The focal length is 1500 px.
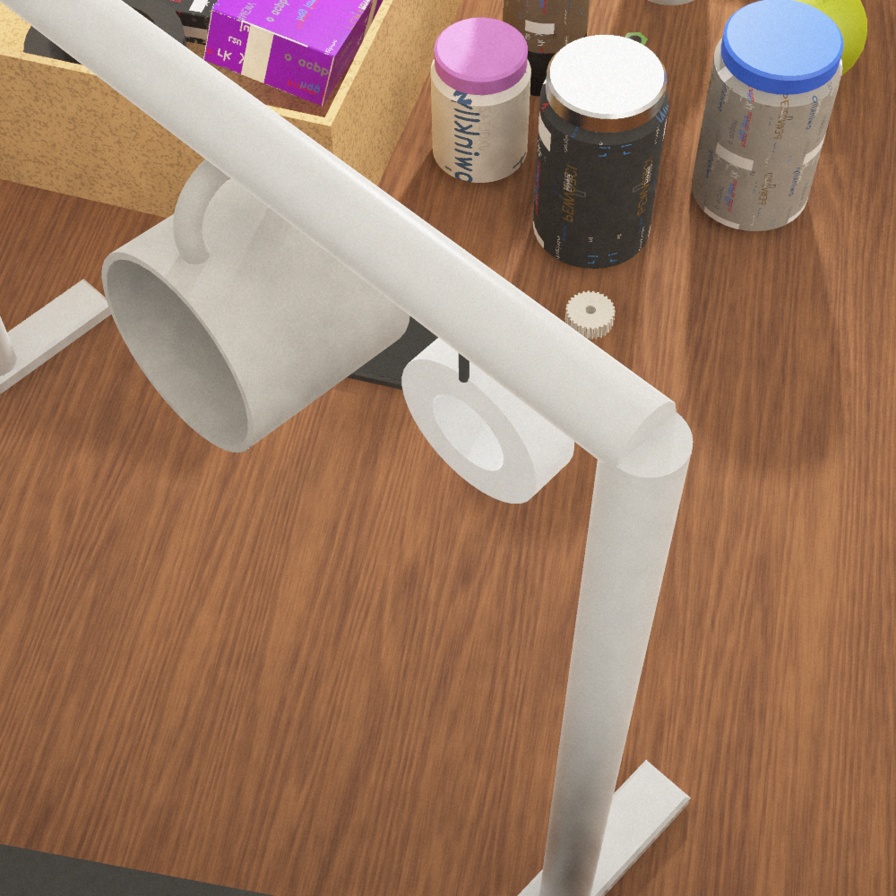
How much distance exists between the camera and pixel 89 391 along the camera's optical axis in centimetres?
93.5

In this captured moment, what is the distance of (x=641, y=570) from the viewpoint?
17.78 inches

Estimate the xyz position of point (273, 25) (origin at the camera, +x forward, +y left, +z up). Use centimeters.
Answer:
(98.0, 11.4, 27.6)

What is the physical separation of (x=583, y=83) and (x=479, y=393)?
463mm

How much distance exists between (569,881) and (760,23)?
525mm

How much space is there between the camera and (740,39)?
90.6 cm

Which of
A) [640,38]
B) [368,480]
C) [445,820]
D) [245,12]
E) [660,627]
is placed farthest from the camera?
[640,38]

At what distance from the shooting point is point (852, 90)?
42.34 inches

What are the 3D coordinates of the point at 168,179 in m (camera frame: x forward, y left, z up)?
(0.980, 0.183, 0.175)

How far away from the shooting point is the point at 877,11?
3.682 ft

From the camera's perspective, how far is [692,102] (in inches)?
42.14

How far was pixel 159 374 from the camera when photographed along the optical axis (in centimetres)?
58.4

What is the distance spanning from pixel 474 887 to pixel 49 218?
537 mm

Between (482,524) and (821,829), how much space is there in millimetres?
252

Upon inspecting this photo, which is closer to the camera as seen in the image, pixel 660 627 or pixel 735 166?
pixel 660 627

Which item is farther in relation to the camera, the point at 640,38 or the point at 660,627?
the point at 640,38

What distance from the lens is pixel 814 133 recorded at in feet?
3.06

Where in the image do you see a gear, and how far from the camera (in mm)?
(590,314), 950 mm
